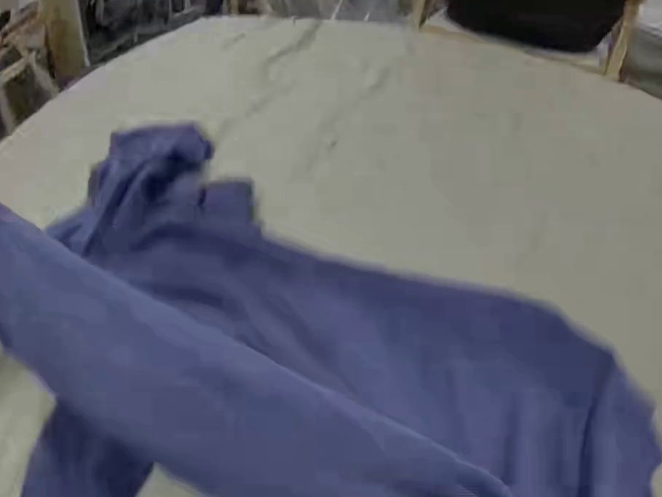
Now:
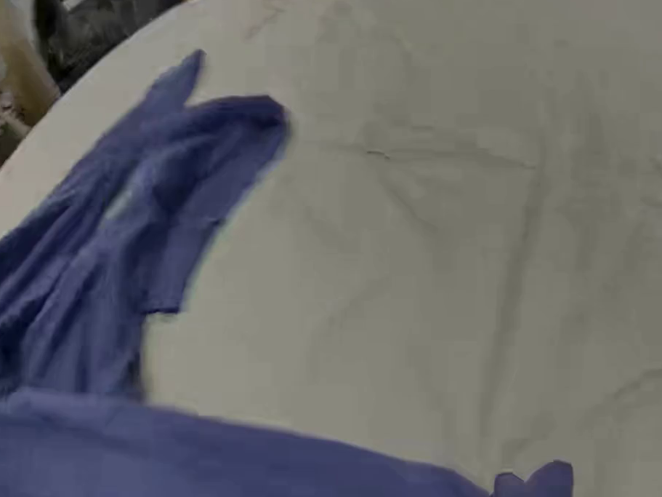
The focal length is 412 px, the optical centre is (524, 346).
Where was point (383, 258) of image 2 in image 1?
out of view
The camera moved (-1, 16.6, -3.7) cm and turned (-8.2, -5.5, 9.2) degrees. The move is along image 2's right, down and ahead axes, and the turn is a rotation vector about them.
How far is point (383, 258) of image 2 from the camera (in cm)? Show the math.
Same point in image 1: out of view, so can't triangulate
Depth ~ 18.5 cm
